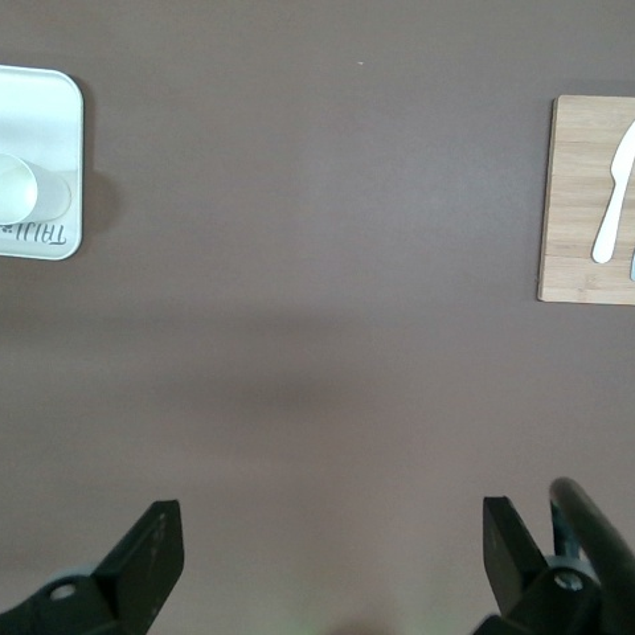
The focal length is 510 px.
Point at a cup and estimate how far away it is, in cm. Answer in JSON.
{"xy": [11, 191], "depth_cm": 57.5}
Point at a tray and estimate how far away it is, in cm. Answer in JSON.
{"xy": [16, 111], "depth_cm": 60.3}
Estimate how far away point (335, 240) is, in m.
0.626
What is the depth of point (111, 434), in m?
0.666
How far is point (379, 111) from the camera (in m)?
0.604
